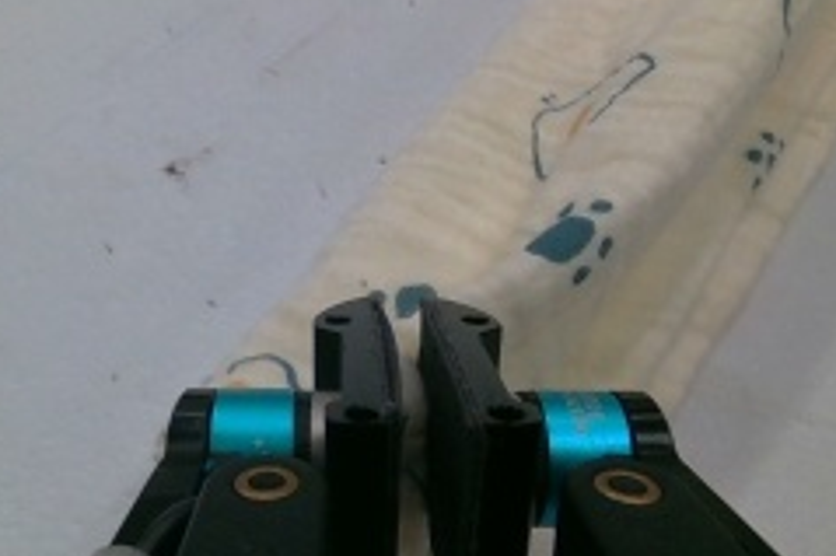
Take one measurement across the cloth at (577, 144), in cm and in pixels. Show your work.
Real span ≈ 7.9 cm
Edges: (483, 66), (746, 285)
Span in pixels = √((746 - 483)² + (285 - 66)²) = 342 px
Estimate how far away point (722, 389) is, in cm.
14.1
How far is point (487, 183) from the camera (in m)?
0.161
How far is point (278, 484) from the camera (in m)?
0.072
